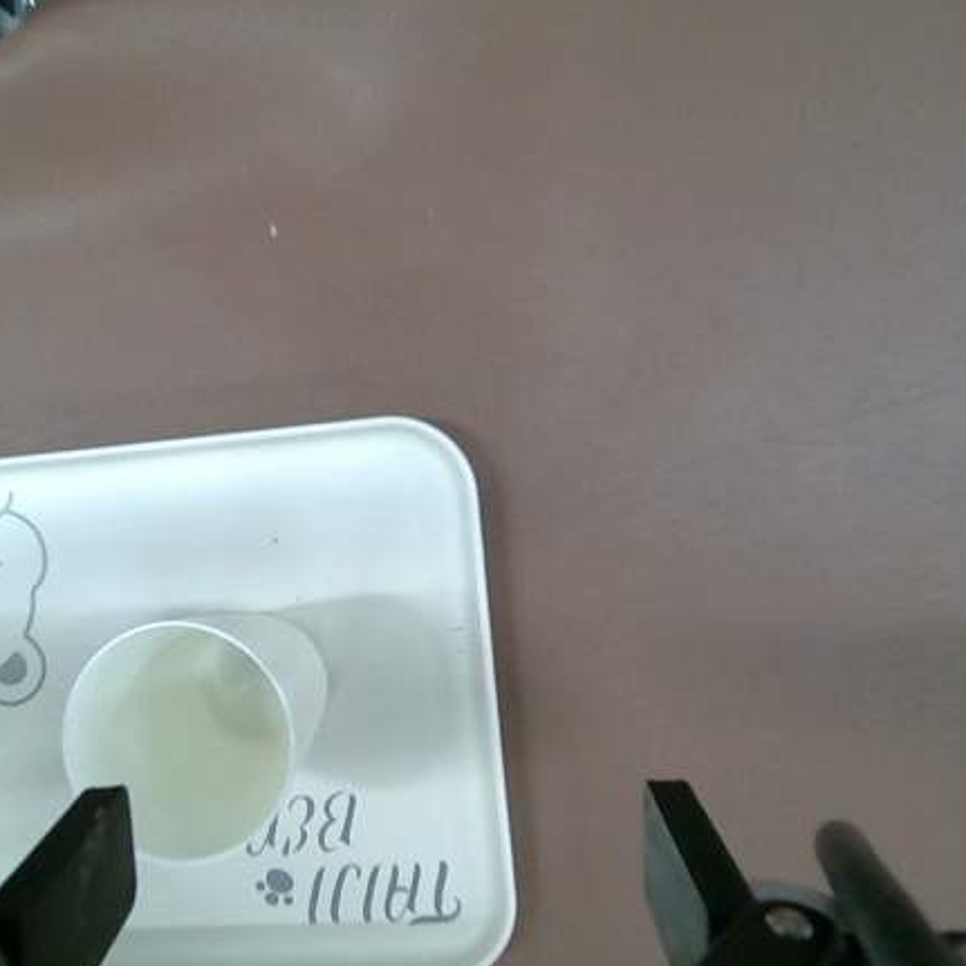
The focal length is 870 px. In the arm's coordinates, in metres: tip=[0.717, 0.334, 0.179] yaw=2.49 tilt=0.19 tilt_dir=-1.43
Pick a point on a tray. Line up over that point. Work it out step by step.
Tray: pixel (395, 545)
Where the gripper would land: (476, 640)
Offset right in the image ≈ -0.033 m
Offset up in the image ≈ 0.038 m
Image right, in the arm's axes = (cos(yaw), sin(yaw)) = (cos(2.49), sin(2.49)) = (-0.795, 0.606)
Image up, in the arm's axes = (-sin(yaw), cos(yaw)) = (-0.606, -0.795)
Move = offset right × image right + offset up × image up = -0.033 × (-0.795, 0.606) + 0.038 × (-0.606, -0.795) = (0.003, -0.050) m
Target = tip + move = (0.717, 0.334) + (0.003, -0.050) = (0.720, 0.284) m
Distance to move = √(0.003² + (-0.050)²) = 0.050 m
Lined up already (within 0.02 m)? 0.050 ≥ 0.02, so no
